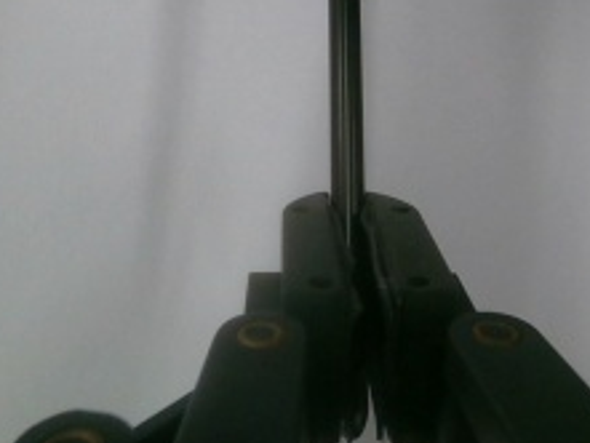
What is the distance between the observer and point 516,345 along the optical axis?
0.068 m

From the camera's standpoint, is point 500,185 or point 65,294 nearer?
point 65,294

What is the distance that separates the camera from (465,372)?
6.5cm

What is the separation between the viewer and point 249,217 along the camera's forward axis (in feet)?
0.510

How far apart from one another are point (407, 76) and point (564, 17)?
2.23 inches

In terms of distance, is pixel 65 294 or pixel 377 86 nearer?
pixel 65 294

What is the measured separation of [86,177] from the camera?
151mm

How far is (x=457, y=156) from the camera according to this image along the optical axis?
0.166 m

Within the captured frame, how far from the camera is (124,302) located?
0.484 feet

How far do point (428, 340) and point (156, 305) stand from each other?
3.58 inches

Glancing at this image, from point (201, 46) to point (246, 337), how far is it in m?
0.113

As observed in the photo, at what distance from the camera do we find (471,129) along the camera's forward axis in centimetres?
16.8

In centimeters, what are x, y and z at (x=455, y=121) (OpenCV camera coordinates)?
(4.7, -2.9, 16.8)

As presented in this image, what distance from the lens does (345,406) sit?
0.076 metres

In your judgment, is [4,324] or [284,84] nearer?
[4,324]

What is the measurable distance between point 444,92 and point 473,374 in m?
0.122

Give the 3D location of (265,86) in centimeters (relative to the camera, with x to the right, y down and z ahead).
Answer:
(-0.8, -3.8, 16.2)

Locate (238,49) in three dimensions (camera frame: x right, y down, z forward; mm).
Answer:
(-16, -49, 163)

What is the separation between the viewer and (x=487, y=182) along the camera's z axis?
0.545 feet

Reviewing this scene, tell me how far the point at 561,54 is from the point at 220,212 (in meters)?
0.115

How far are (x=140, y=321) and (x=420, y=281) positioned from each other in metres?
0.091
